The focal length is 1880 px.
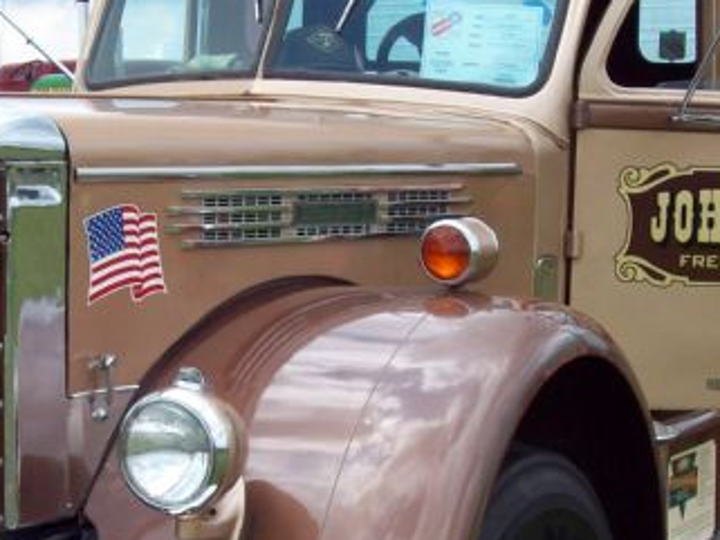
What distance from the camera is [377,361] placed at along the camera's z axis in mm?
3378

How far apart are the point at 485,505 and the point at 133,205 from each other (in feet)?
2.75

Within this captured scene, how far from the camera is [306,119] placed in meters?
4.15

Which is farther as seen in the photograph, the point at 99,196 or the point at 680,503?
the point at 680,503

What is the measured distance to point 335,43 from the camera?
4805mm

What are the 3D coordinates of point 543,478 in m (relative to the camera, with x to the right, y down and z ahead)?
(0.35, 0.40, 3.61)

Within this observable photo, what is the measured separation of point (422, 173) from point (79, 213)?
111 cm

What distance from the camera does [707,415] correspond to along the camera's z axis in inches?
198

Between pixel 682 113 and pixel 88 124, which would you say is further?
pixel 682 113

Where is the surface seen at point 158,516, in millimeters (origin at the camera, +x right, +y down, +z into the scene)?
(-347, 425, 3216)

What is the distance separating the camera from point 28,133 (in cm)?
317

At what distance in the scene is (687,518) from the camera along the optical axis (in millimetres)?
4974

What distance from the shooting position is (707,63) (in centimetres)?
498

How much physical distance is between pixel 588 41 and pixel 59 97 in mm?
1490

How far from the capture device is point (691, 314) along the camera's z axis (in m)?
4.85

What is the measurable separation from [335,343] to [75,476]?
0.54m

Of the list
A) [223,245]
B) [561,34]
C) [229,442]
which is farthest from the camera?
[561,34]

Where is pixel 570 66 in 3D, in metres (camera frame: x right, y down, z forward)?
(0.52, -0.51, 4.74)

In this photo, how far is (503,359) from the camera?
3.42 meters

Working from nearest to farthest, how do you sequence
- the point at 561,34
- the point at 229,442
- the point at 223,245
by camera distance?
the point at 229,442, the point at 223,245, the point at 561,34

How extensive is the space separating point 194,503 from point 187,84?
2105 millimetres

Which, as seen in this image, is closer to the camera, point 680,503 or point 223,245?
point 223,245

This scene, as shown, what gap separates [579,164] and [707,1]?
88 centimetres
